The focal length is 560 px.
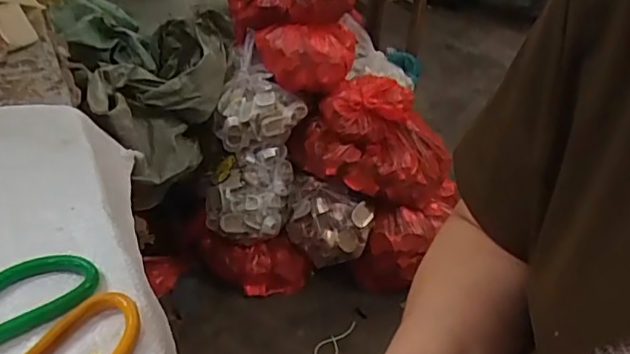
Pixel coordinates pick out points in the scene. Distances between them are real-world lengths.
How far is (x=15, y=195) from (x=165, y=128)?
758 millimetres

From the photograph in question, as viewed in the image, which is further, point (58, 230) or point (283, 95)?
point (283, 95)

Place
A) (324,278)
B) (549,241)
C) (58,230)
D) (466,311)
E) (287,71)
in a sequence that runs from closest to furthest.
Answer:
(549,241) < (466,311) < (58,230) < (287,71) < (324,278)

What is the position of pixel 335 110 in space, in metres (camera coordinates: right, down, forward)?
(0.044, -0.144, 1.227)

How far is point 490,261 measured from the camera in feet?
1.110

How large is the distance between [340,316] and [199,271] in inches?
13.08

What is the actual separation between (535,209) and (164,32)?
994 mm

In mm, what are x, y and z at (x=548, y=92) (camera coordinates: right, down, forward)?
(113, -41, 275)

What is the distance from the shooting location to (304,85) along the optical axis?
123.2cm

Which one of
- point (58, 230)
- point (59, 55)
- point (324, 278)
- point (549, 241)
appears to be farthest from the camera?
point (324, 278)

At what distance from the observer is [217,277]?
127.3 centimetres

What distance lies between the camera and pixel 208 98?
117.4cm

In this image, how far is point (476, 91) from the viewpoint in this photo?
2188 millimetres

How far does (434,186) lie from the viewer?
132.0cm

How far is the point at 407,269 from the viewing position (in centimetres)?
126.8

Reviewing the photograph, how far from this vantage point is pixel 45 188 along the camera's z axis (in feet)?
1.397

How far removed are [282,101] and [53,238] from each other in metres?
0.848

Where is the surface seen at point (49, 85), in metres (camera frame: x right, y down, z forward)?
(-0.257, -0.088, 0.545)

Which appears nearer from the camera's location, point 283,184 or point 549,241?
point 549,241

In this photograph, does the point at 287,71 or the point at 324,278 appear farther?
the point at 324,278

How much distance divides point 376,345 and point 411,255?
214mm

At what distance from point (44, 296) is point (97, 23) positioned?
822 mm

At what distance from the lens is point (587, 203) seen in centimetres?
25.5
